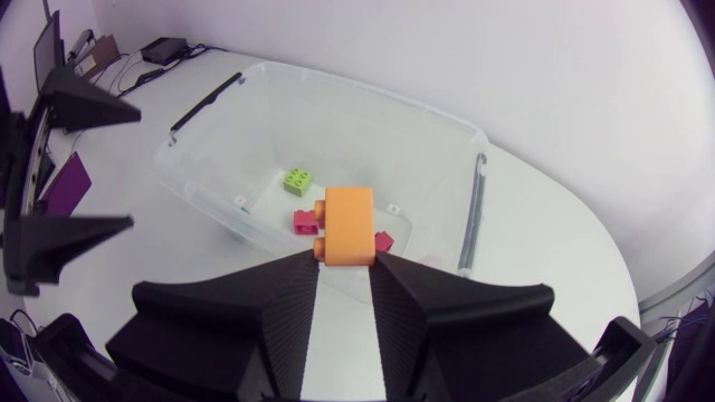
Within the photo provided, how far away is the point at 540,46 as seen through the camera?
0.293m

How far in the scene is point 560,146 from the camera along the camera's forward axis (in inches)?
15.59

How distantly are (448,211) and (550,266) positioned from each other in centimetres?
28.4

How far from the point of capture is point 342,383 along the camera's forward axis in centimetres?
23.2

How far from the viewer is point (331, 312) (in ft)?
0.931

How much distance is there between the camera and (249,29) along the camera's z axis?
1.878ft

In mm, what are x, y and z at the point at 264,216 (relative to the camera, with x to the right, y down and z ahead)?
(-120, 41, 354)

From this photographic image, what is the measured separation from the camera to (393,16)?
0.401 metres

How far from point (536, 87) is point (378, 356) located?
1.683 feet

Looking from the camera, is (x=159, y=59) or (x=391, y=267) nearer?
(x=391, y=267)

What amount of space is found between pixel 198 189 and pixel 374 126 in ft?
0.624

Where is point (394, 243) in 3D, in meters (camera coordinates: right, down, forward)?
(0.065, 0.077, 0.340)

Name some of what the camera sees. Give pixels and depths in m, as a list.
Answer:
- orange rectangular plastic duplo brick [349, 227]: 0.100 m

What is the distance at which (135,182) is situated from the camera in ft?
1.205

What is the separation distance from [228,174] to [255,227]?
6.68 inches

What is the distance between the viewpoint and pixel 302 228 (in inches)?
12.67

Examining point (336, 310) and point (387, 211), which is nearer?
point (336, 310)

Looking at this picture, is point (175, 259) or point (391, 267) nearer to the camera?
point (391, 267)
